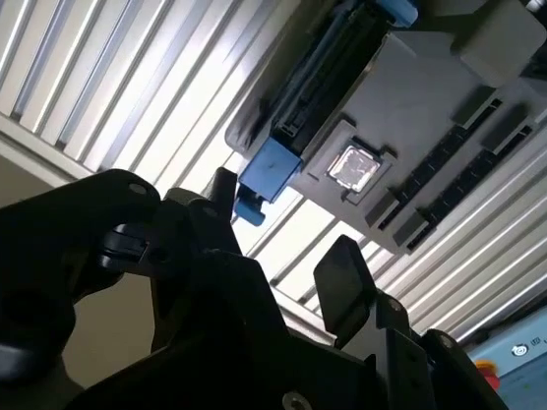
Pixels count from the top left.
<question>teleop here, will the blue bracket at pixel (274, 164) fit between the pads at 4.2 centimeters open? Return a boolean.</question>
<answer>True</answer>
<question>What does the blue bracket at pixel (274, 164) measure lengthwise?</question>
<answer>3.9 centimeters</answer>
